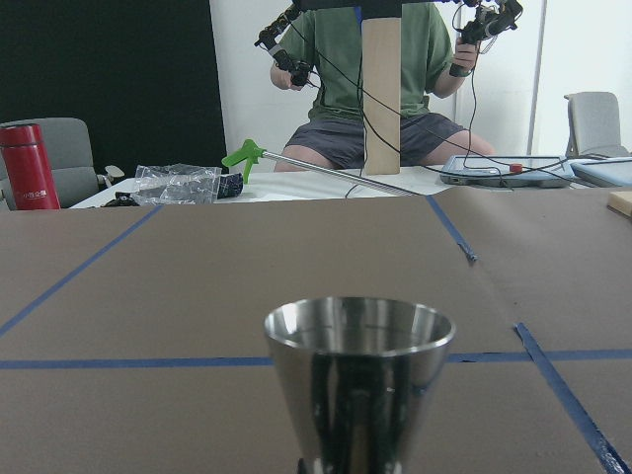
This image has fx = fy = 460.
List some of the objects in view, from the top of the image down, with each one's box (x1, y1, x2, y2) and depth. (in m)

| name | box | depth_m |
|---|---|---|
| wooden block | [362, 18, 401, 175] | 1.168 |
| gray chair | [564, 92, 630, 157] | 1.986 |
| red thermos bottle | [0, 123, 60, 210] | 0.726 |
| green grabber tool | [221, 138, 266, 184] | 1.212 |
| clear plastic bag | [130, 164, 221, 205] | 0.948 |

